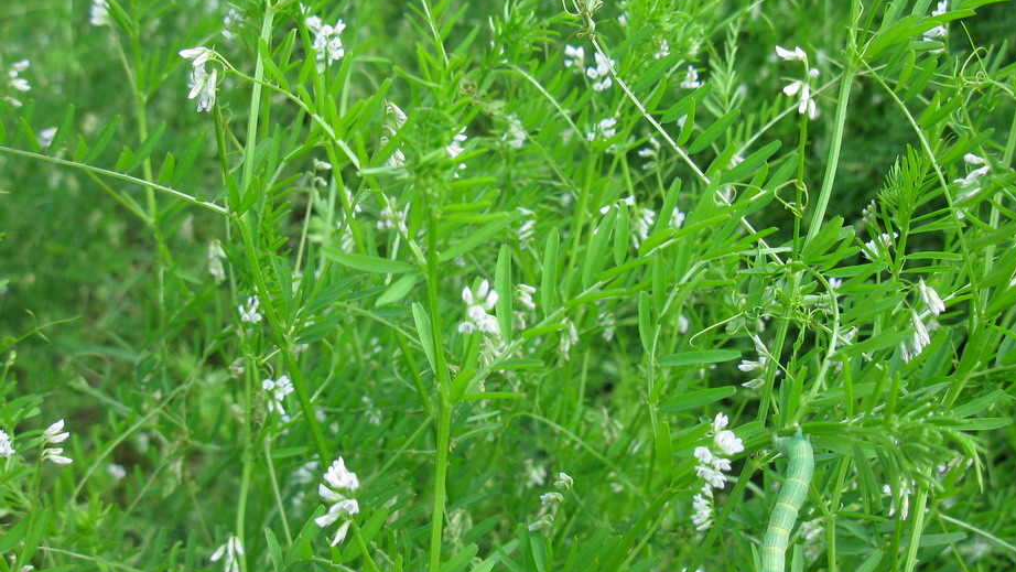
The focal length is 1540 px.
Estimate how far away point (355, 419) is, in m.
0.272
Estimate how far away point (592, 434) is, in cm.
27.8
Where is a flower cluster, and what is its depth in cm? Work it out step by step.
Location: (713, 467)
Endpoints: (698, 528), (726, 417)
Apparent span = sqrt((726 - 698)^2 + (528 - 417)^2) = 114 px
Actual span: about 1.6 cm
Distance from the camera = focal length * actual span / apparent span = 1540 * 1.6 / 114 = 21.6 cm
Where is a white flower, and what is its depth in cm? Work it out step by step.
Location: (338, 498)
Endpoints: (336, 546), (341, 457)
Apparent span = sqrt((341 - 336)^2 + (546 - 457)^2) = 89 px
Actual span: about 1.2 cm
Distance from the camera = focal length * actual span / apparent span = 1540 * 1.2 / 89 = 20.8 cm
